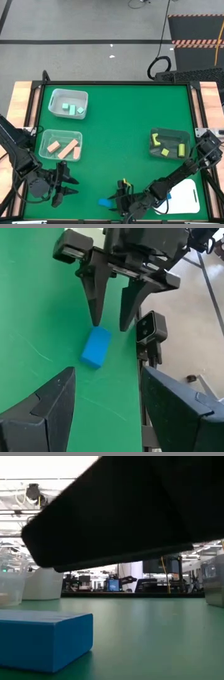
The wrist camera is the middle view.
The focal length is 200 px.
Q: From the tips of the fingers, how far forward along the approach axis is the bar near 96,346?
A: About 0.163 m
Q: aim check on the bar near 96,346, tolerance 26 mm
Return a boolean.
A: False
